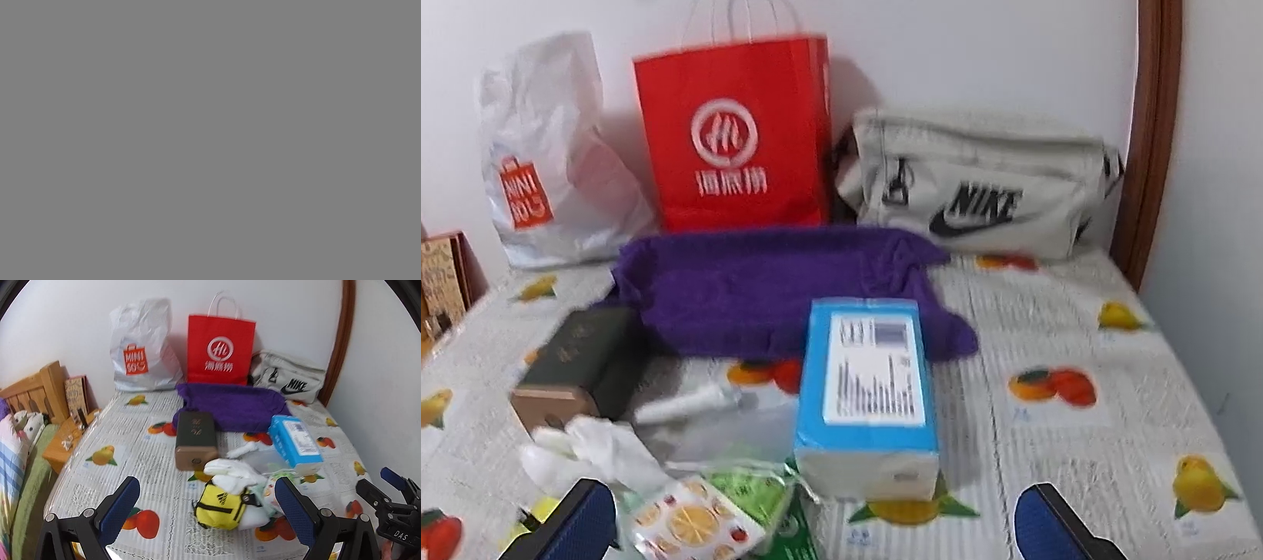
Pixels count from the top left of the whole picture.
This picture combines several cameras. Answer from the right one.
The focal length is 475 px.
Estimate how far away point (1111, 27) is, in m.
0.480
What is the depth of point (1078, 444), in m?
0.330
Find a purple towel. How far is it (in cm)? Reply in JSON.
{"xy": [760, 284], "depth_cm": 53.8}
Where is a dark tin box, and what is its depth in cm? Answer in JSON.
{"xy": [583, 364], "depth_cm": 34.2}
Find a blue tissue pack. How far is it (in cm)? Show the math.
Position in the image: (868, 390)
Edges: (798, 401), (933, 398)
Size in the image = √((933 - 798)² + (401 - 398)²) = 135 px
Actual size ≈ 8.9 cm
Distance from the camera = focal length × actual size / size in the image = 475 × 8.9 / 135 = 31.3 cm
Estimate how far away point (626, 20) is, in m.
0.547
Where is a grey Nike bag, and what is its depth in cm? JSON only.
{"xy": [974, 188], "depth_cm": 52.6}
